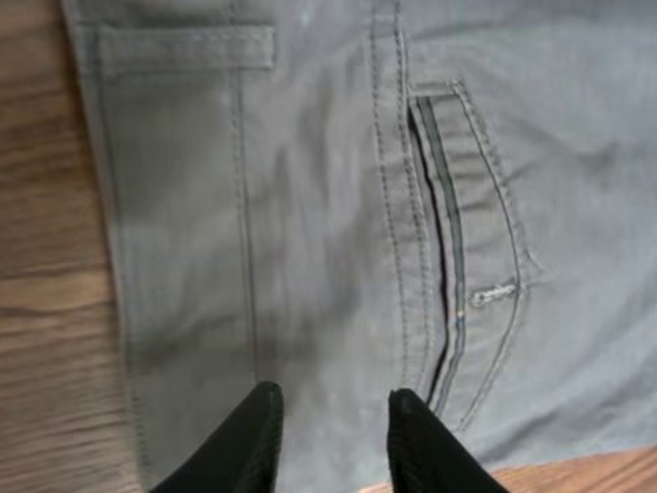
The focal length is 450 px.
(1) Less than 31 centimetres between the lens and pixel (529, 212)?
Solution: Yes.
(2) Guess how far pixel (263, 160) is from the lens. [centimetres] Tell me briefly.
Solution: From where the picture was taken, pixel (263, 160) is about 14.7 centimetres away.
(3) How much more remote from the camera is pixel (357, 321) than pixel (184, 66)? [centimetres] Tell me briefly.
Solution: Relative to the camera, pixel (357, 321) is deeper than pixel (184, 66) by 4.2 centimetres.
